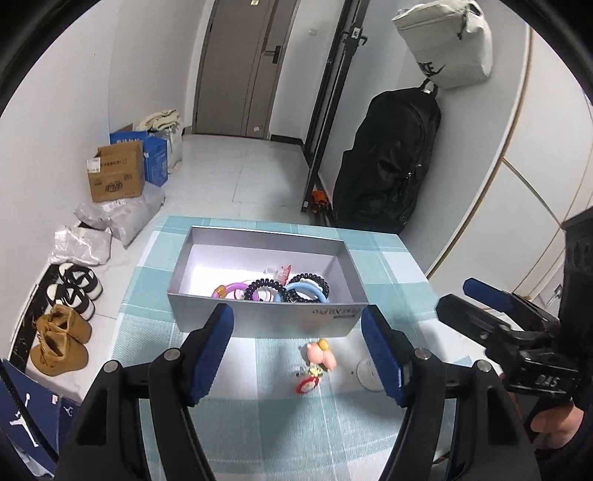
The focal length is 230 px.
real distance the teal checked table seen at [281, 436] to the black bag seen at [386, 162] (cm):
53.0
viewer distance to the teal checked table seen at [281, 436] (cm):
14.5
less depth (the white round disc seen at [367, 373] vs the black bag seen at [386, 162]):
white round disc
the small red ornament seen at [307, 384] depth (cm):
17.6
